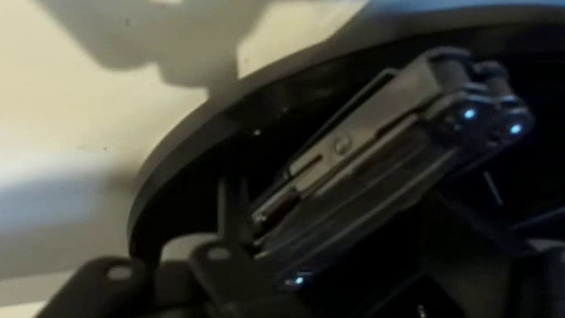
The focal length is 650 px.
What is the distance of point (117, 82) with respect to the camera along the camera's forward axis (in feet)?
0.548

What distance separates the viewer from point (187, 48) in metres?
0.161

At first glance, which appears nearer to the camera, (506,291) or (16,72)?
(506,291)

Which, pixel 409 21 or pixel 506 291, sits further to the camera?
pixel 409 21

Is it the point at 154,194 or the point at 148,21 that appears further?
the point at 154,194

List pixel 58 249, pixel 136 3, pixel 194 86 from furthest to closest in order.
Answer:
pixel 58 249 → pixel 194 86 → pixel 136 3

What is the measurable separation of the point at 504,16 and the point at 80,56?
104 mm

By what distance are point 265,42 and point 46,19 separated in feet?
0.175

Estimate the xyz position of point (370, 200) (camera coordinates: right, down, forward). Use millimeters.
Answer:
(20, 10, 154)

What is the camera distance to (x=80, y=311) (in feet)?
0.341

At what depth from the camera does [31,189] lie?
200mm

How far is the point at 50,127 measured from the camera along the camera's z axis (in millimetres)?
178

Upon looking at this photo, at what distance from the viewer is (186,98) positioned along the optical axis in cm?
17.6

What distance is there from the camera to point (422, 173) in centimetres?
14.7

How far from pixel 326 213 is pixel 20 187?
4.02 inches

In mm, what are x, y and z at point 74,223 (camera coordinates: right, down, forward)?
(-72, 23, 220)

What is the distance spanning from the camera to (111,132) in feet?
0.600

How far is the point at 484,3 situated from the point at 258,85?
58mm

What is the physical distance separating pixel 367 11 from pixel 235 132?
0.044 meters

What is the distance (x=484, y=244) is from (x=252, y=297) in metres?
0.055

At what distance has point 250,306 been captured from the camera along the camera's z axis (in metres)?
0.102

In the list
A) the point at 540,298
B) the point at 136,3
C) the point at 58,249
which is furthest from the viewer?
the point at 58,249

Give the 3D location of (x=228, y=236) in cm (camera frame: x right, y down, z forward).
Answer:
(-1.2, 1.6, 13.6)
